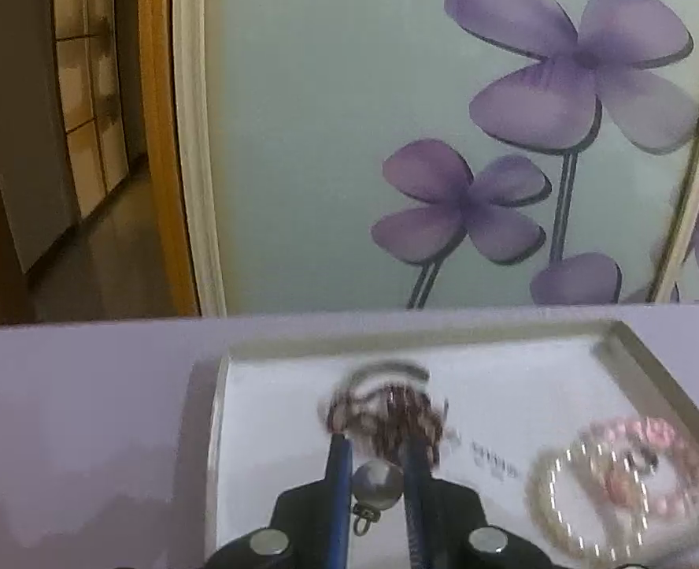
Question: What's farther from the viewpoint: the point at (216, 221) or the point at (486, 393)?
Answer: The point at (216, 221).

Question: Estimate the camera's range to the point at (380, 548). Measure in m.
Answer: 0.210 metres.

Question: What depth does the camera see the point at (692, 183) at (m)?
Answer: 0.693 metres.

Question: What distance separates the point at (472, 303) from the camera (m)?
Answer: 0.804 metres.

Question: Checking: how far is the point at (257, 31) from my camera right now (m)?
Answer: 0.557 metres.

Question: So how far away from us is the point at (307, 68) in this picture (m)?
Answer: 0.591 metres.

